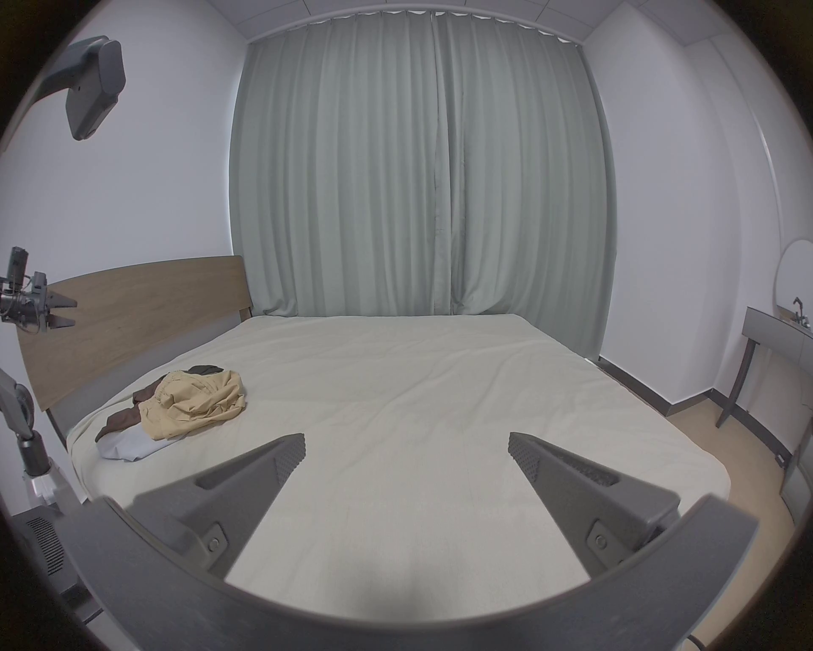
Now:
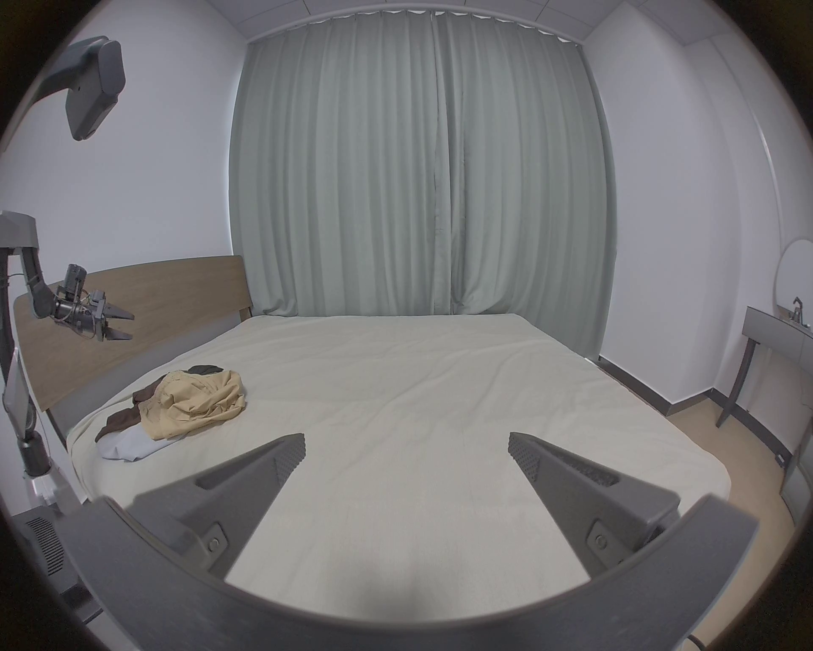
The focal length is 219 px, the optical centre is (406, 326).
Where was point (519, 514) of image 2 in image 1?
[519, 514]
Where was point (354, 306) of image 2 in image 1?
[354, 306]
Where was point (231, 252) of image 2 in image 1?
[232, 252]
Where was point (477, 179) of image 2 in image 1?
[477, 179]
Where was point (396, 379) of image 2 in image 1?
[396, 380]
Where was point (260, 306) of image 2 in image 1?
[260, 306]
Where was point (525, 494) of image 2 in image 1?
[525, 494]
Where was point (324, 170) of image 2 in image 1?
[324, 170]
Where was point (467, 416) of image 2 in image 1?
[467, 417]
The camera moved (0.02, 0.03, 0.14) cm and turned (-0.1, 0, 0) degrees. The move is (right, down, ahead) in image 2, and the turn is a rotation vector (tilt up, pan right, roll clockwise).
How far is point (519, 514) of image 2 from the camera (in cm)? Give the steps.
In image 1: (519, 514)
Lens distortion: too large to triangulate
Estimated depth ~ 25.9 cm
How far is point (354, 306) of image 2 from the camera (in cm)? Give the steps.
In image 1: (354, 306)
Lens distortion: small
With the camera's turn undone = (354, 306) rotated by (0.1, 0, 0) degrees = (354, 306)
Shift in x = 354 - 354 = 0 px, too small to triangulate
Estimated depth ~ 149.8 cm
